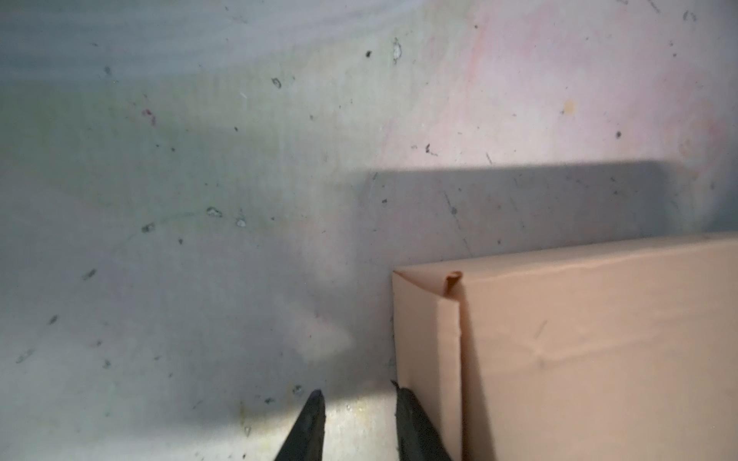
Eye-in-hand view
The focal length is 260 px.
**Question:** Up or down in my own frame, to aim at the box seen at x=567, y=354?
**Answer:** up

**Question:** If the gripper were to line up with the box, would it shift left or right?
**Answer:** right

